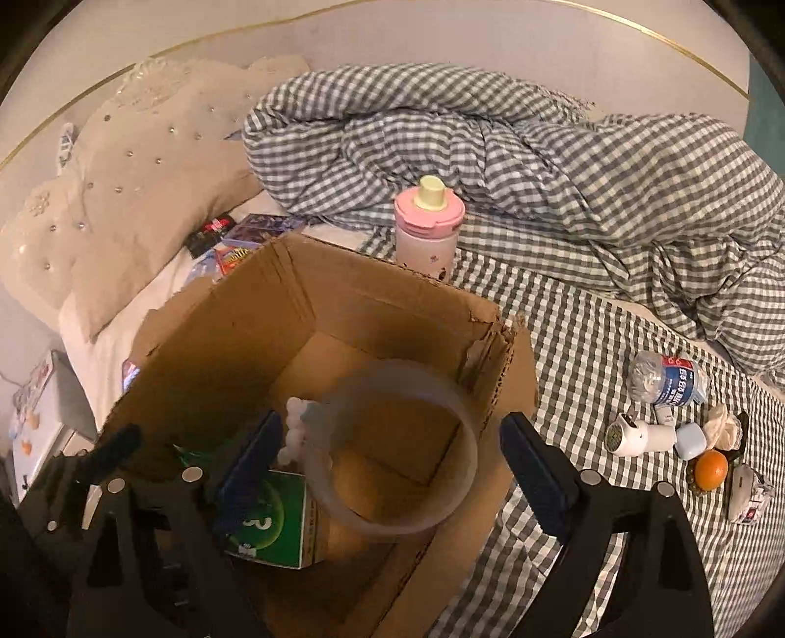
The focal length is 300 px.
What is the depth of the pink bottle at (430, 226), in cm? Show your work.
Real size ≈ 7.4 cm
Edges: (395, 219), (458, 233)
Apparent size = √((458 − 395)² + (233 − 219)²) = 65 px
Distance from the camera = focal length × real size ÷ apparent size = 300 × 7.4 ÷ 65 = 34.2 cm
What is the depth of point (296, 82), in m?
0.33
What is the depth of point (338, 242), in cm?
48.2
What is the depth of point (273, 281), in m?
0.28
